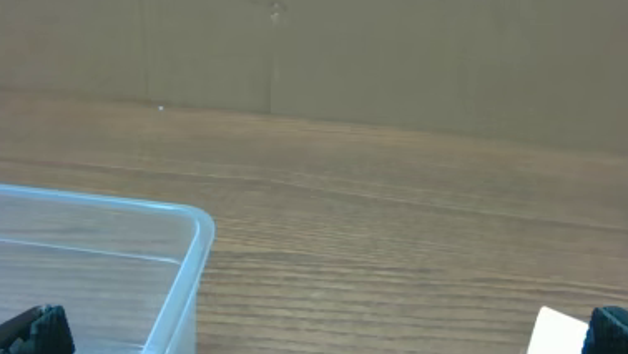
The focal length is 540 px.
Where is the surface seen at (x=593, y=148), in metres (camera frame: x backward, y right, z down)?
(-0.611, 0.321, -0.033)

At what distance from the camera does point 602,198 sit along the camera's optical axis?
51.4 centimetres

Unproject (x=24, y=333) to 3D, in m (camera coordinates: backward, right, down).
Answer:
(-0.085, -0.045, 0.024)

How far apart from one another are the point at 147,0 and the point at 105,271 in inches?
14.75

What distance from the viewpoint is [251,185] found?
1.632 ft

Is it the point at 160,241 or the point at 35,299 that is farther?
the point at 35,299

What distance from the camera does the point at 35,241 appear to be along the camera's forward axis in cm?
30.3

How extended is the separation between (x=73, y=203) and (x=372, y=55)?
384 mm

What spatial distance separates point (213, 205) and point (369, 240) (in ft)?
0.45

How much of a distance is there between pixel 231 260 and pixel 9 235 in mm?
151

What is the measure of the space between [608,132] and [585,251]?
223 millimetres

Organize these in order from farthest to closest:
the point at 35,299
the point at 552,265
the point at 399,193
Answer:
the point at 399,193 → the point at 552,265 → the point at 35,299

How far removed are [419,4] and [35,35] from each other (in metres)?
0.44

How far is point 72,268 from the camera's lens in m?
0.31

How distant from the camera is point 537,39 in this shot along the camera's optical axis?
55.6 cm

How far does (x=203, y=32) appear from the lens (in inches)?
23.29

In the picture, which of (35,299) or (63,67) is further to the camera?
(63,67)

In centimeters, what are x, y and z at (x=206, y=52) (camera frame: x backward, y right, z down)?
(-60.4, -12.1, -14.2)

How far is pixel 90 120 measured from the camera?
23.28 inches

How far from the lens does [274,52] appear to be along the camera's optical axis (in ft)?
1.95

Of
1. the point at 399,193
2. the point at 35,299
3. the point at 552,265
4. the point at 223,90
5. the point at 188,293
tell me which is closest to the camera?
the point at 188,293

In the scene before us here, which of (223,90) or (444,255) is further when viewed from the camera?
(223,90)

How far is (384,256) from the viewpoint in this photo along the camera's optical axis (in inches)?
16.50
